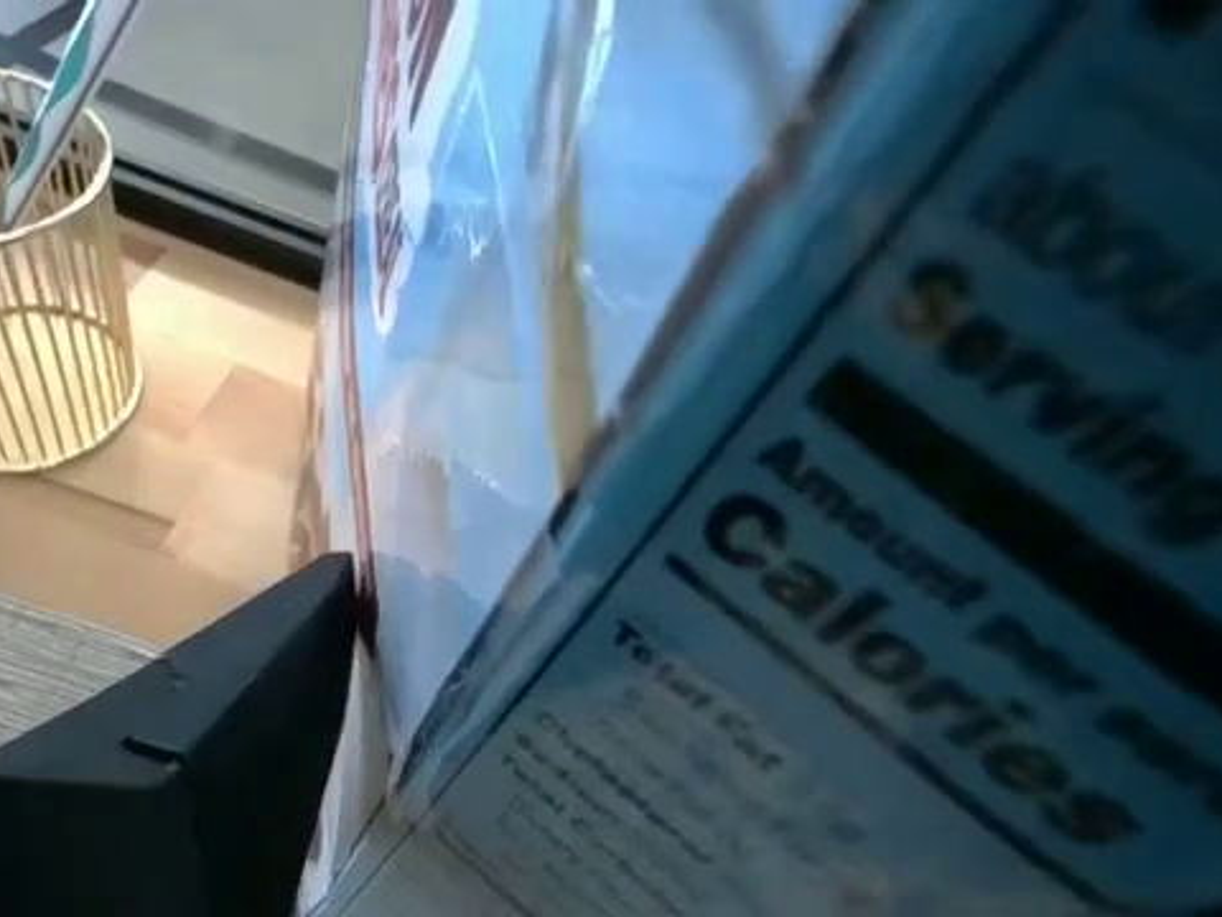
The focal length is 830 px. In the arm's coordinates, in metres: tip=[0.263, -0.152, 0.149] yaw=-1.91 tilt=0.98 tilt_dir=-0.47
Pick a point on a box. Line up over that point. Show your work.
Box: pixel (843, 648)
Where the gripper would land: (426, 839)
Offset right in the image ≈ 0.003 m
Offset up in the image ≈ -0.027 m (measured parallel to the ground, though from here the point appears above the landing spot)
Image right, in the arm's axes = (cos(yaw), sin(yaw)) = (cos(-1.91), sin(-1.91)) = (-0.333, -0.943)
Image up, in the arm's axes = (-sin(yaw), cos(yaw)) = (0.943, -0.333)
Move = offset right × image right + offset up × image up = 0.003 × (-0.333, -0.943) + (-0.027) × (0.943, -0.333) = (-0.026, 0.006) m
New position = tip + move = (0.263, -0.152) + (-0.026, 0.006) = (0.237, -0.146) m
Length of the move = √((-0.026)² + 0.006²) = 0.027 m
Lined up to begin with (within 0.02 m)? 0.027 ≥ 0.02, so no
